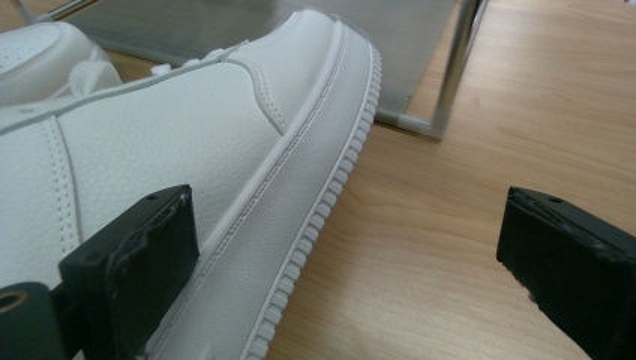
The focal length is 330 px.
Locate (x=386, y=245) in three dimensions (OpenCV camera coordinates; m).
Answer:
(0.041, 0.039, 0.193)

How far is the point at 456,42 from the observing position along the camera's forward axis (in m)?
0.194

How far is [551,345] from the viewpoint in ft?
0.513

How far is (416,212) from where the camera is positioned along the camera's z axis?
20.6cm

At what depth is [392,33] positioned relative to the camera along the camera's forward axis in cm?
33.7

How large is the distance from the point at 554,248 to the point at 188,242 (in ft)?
0.284

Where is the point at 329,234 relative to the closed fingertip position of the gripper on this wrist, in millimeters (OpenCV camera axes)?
(-2, 27, 87)

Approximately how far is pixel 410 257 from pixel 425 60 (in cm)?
20.0

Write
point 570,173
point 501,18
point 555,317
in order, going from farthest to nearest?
point 501,18, point 570,173, point 555,317

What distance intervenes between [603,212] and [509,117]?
0.299 feet

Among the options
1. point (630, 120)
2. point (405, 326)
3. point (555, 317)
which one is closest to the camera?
point (555, 317)

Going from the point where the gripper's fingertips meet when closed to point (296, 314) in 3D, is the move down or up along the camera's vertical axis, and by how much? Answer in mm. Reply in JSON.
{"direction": "down", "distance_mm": 65}

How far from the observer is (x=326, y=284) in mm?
181

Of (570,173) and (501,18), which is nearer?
(570,173)

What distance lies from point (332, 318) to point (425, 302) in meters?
0.050

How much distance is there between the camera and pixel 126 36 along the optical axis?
36.5 centimetres

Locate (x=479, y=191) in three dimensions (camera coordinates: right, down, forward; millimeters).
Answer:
(106, 8, 213)

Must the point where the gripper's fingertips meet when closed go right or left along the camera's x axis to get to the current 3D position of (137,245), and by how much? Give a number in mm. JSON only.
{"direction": "left", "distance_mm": 44}

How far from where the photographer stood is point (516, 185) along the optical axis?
0.214 metres

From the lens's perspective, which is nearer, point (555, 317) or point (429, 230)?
point (555, 317)

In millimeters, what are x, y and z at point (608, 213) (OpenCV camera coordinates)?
(178, 21, 198)

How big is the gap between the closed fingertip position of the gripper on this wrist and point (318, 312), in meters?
0.088

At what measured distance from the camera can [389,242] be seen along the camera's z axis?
7.66 inches

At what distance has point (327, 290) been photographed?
0.586ft

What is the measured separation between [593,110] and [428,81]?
12.7 centimetres

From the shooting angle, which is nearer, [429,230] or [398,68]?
[429,230]

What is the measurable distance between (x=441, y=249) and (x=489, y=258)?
1.04 inches
